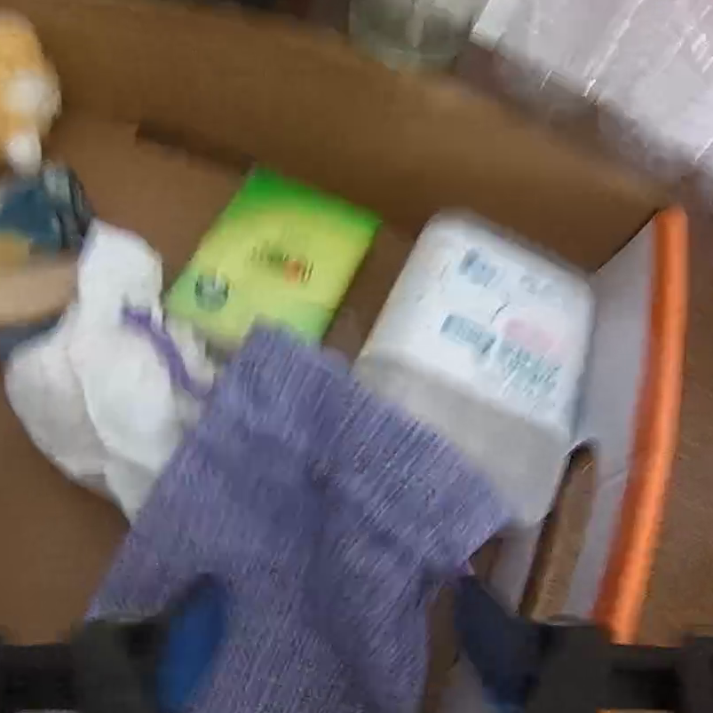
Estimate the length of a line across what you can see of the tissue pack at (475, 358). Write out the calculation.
True span: about 6.2 cm
Opposite edges: (381, 309), (577, 412)
Apparent span = sqrt((577 - 381)^2 + (412 - 309)^2) = 221 px
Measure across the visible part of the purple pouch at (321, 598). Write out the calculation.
True span: about 7.6 cm
Opposite edges: (144, 506), (428, 655)
Apparent span = sqrt((428 - 144)^2 + (655 - 506)^2) = 321 px
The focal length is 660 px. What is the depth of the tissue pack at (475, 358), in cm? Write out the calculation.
Distance = focal length * true span / apparent span = 660 * 6.2 / 221 = 18.5 cm
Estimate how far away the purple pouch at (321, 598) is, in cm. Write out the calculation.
Distance = focal length * true span / apparent span = 660 * 7.6 / 321 = 15.6 cm
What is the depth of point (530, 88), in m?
0.289
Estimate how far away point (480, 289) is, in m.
0.185
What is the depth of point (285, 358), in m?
0.154
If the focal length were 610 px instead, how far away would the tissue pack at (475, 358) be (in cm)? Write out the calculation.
Distance = focal length * true span / apparent span = 610 * 6.2 / 221 = 17.1 cm
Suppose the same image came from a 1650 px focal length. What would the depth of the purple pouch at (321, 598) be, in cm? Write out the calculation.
Distance = focal length * true span / apparent span = 1650 * 7.6 / 321 = 39.1 cm
